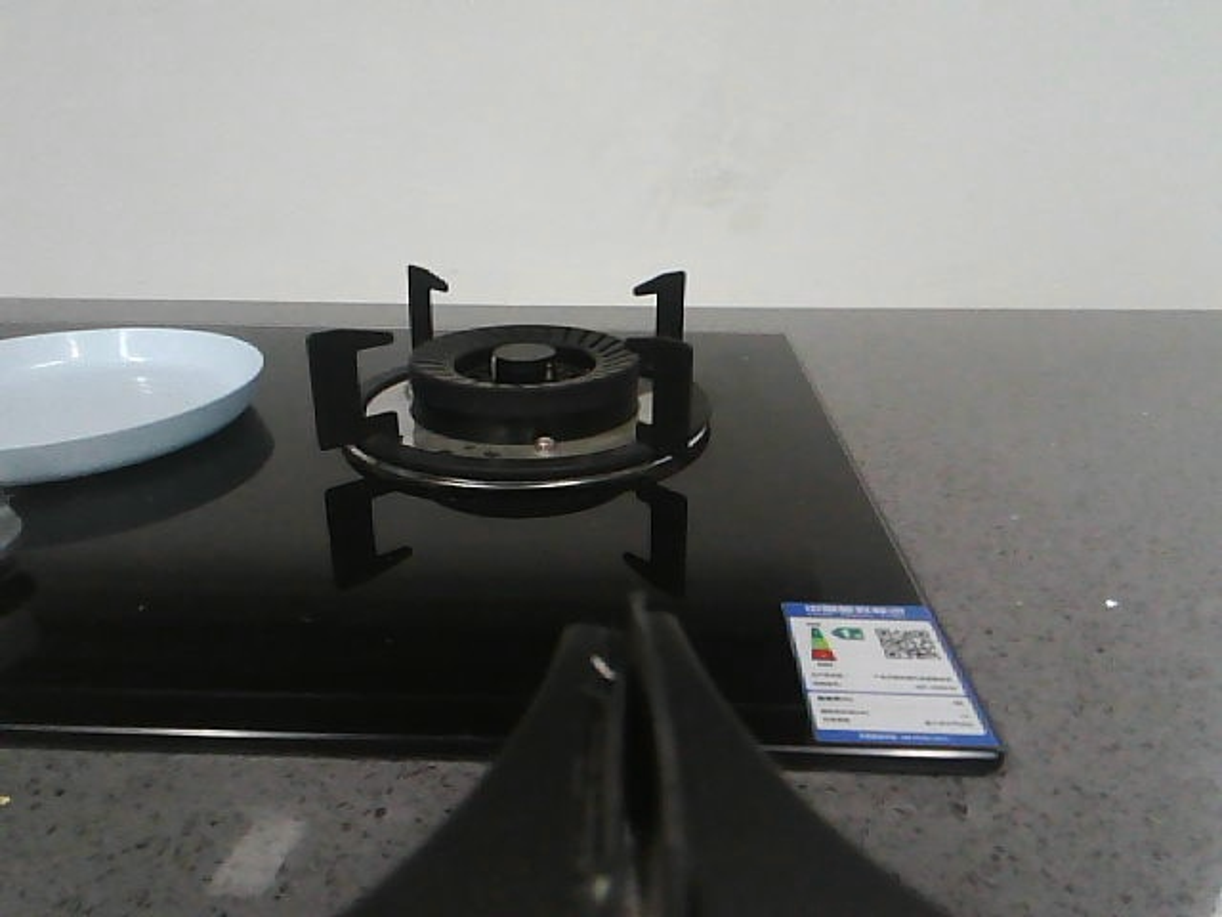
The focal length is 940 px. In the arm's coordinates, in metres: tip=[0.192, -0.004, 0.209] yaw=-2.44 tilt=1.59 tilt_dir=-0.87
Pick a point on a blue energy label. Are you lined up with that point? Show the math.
Blue energy label: at (886, 673)
Going straight down, the gripper lands: below the image
Error right in the image ≈ 0.072 m
Error up in the image ≈ 0.127 m
Image right, in the arm's axes = (cos(yaw), sin(yaw)) = (cos(-2.44), sin(-2.44)) = (-0.764, -0.645)
Image up, in the arm's axes = (-sin(yaw), cos(yaw)) = (0.645, -0.764)
Move = error right * image right + error up * image up = 0.072 * (-0.764, -0.645) + 0.127 * (0.645, -0.764) = (0.027, -0.143) m
Target = tip + move = (0.192, -0.004) + (0.027, -0.143) = (0.219, -0.147) m
Distance to move = sqrt(0.027^2 + (-0.143)^2) = 0.146 m
Lined up (within 0.02 m)? 0.146 >= 0.02, so no
